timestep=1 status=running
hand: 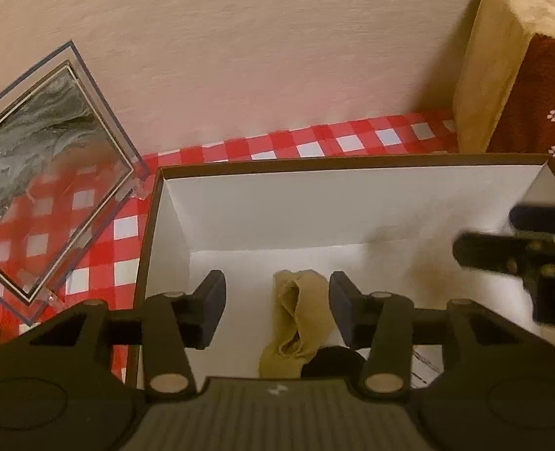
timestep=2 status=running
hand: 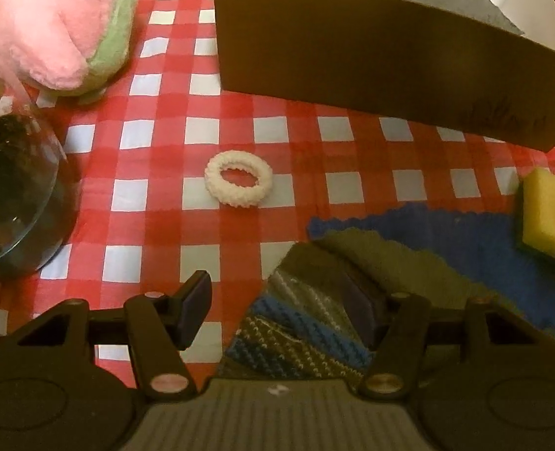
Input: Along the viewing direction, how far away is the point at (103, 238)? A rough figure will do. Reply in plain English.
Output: 25 cm, roughly.
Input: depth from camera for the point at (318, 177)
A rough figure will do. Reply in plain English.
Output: Its depth is about 28 cm.
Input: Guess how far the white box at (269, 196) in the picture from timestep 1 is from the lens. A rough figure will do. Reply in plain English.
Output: It's 28 cm away.
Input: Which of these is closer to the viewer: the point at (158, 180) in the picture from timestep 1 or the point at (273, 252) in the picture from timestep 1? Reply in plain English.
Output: I'd say the point at (158, 180) in the picture from timestep 1.
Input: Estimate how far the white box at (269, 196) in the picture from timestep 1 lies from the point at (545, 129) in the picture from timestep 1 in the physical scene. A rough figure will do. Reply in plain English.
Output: Estimated: 25 cm.
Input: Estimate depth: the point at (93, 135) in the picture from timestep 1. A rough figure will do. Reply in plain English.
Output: The point at (93, 135) in the picture from timestep 1 sits about 33 cm away.
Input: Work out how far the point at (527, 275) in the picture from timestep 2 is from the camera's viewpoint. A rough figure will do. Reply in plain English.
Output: 25 cm.
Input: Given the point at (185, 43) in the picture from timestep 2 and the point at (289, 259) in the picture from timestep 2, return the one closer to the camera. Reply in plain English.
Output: Should be the point at (289, 259) in the picture from timestep 2.
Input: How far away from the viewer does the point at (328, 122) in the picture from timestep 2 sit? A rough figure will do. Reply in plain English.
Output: 30 cm or so.
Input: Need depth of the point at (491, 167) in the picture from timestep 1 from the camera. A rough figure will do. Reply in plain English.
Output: 27 cm from the camera.
